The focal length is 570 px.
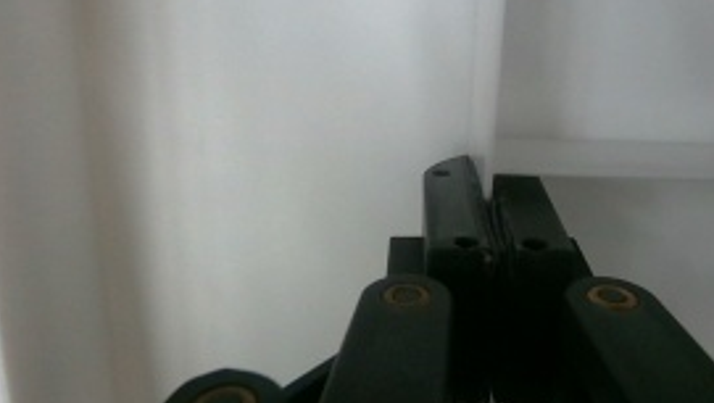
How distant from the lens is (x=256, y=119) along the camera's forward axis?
0.425 ft

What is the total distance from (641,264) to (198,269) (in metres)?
0.111

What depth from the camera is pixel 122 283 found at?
0.525ft

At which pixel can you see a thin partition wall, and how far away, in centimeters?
[491,11], 11.1 centimeters

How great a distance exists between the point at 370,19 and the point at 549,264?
2.56 inches

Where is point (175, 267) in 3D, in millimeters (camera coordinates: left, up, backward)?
(46, -17, -154)

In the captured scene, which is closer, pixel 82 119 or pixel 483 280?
pixel 483 280

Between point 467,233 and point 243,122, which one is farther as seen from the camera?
point 243,122

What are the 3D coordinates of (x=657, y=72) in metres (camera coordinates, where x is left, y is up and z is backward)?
(-0.063, 0.027, -0.113)

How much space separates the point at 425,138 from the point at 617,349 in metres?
0.073

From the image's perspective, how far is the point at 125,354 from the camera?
0.560 ft

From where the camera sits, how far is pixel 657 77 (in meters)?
0.114

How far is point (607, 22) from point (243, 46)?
0.246ft

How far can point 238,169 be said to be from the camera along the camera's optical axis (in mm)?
136

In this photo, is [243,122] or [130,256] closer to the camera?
[243,122]

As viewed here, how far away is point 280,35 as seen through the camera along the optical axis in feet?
0.392

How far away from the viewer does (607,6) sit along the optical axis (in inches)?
4.27

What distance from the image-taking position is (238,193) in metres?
0.139
